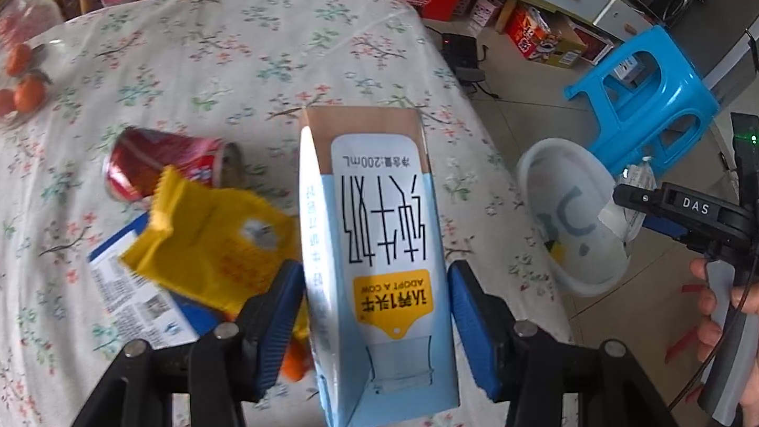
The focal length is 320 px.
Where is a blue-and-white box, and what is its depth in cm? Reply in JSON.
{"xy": [378, 298], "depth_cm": 9.9}
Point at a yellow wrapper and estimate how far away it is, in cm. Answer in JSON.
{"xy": [215, 246], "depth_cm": 14.3}
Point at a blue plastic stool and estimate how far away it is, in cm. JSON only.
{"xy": [632, 121], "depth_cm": 69.3}
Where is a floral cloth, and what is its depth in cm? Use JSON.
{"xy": [229, 63], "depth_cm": 25.2}
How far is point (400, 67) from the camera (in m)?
0.300
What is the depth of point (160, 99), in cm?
21.9
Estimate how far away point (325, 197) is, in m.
0.105
